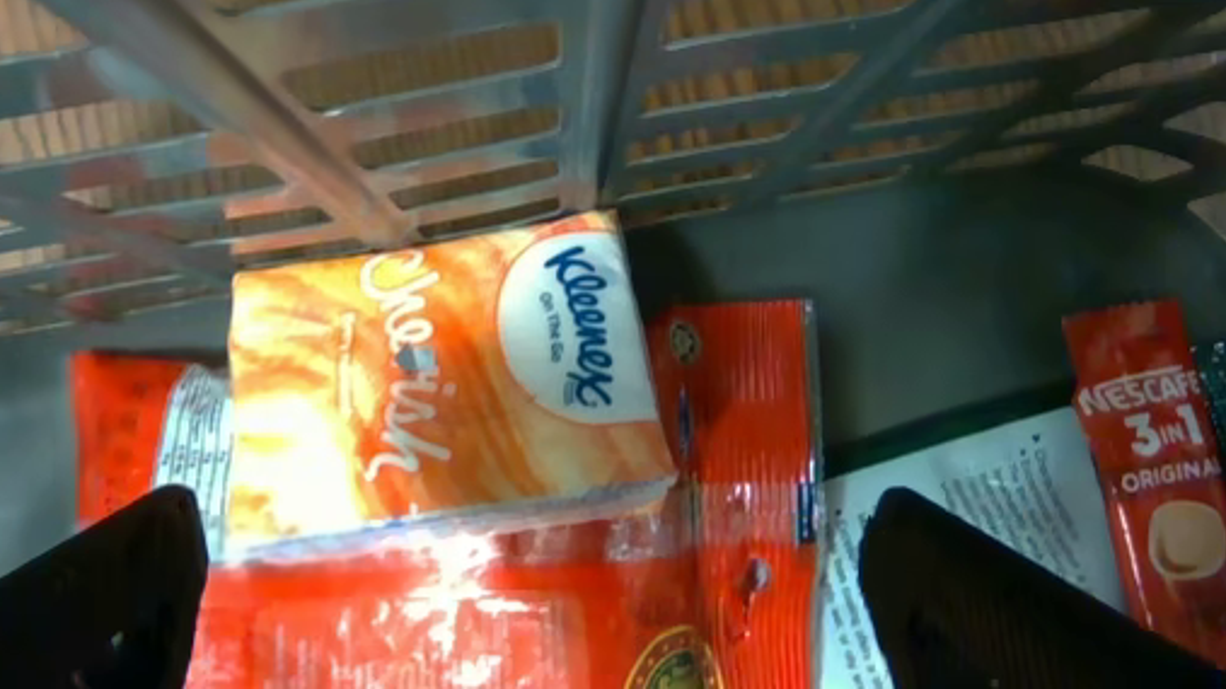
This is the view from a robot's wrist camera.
| the orange Kleenex tissue pack overall length | 71mm. |
| nearer to lens (the orange Kleenex tissue pack / the red packet) | The orange Kleenex tissue pack. |
| the orange Kleenex tissue pack physical width | 45mm. |
| dist the red packet seen at (738, 523) to the orange Kleenex tissue pack seen at (450, 388) | 73mm. |
